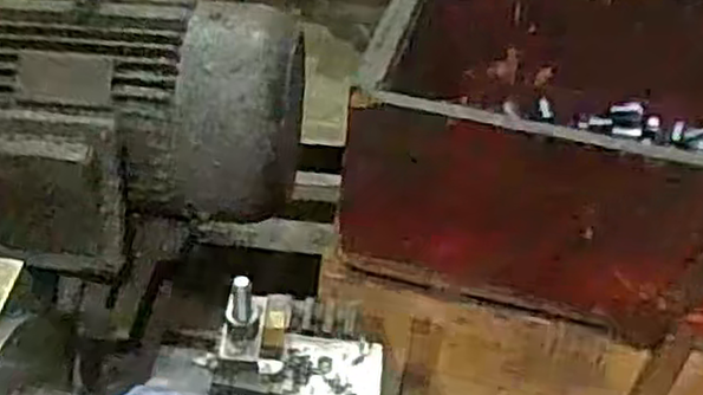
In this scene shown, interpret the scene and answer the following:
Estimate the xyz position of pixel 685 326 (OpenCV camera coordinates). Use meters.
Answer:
(0.231, 0.092, 0.643)

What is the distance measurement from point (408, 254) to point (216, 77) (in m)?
0.213

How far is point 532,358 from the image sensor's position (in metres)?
0.709

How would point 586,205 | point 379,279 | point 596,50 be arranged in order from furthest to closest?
point 596,50
point 379,279
point 586,205

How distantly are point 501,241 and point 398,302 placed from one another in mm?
99

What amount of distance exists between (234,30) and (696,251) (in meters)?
0.384

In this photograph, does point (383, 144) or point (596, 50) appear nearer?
point (383, 144)

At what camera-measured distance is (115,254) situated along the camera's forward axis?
2.337 feet

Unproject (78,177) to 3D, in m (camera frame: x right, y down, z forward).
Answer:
(-0.212, -0.015, 0.658)

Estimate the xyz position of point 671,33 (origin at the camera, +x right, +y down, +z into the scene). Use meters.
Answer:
(0.258, -0.132, 0.771)

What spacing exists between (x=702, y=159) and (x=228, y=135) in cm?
34.4

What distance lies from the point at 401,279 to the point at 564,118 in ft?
0.786

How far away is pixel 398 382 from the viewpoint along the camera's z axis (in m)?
0.758

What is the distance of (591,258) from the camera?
63.7 centimetres

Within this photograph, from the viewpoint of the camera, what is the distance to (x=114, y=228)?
69.8 centimetres

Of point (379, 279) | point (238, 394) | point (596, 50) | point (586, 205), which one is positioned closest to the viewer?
point (238, 394)

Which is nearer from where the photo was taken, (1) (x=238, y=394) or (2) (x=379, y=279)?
(1) (x=238, y=394)

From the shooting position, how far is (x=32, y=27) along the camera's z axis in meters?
0.731

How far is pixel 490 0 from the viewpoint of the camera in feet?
2.684

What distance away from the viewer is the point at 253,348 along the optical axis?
540 millimetres

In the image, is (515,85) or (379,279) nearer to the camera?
(379,279)

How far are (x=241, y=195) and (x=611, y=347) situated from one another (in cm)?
31.8

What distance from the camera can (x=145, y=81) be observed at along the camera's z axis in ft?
2.352
